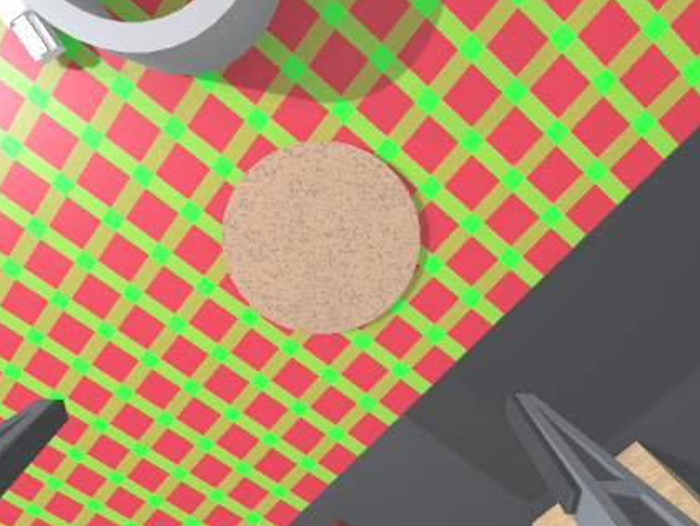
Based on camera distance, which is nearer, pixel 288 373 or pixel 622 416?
pixel 288 373

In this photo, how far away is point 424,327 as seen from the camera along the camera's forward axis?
0.219m

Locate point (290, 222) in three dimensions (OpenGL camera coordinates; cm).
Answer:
(-3.0, 2.0, -19.5)

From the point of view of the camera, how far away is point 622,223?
3.072 ft

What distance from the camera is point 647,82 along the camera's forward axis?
189 millimetres

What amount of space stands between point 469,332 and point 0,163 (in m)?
0.250

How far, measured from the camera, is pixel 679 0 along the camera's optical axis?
18.0 centimetres

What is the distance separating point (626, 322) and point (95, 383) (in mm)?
1131

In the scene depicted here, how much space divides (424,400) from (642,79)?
0.969 metres

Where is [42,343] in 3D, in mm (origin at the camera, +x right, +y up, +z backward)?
(-169, -44, -213)

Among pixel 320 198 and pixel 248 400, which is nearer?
pixel 320 198

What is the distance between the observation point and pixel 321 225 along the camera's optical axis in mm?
197

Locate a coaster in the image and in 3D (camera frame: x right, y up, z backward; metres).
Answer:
(321, 237), at (-0.014, 0.013, -0.198)

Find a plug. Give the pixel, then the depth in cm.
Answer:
(10,5), 15.5 cm

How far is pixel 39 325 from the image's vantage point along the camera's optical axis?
0.687 feet

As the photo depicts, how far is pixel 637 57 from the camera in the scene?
7.30 inches

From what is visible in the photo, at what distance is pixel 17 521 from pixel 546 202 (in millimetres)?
369

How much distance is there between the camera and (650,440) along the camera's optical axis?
1114mm
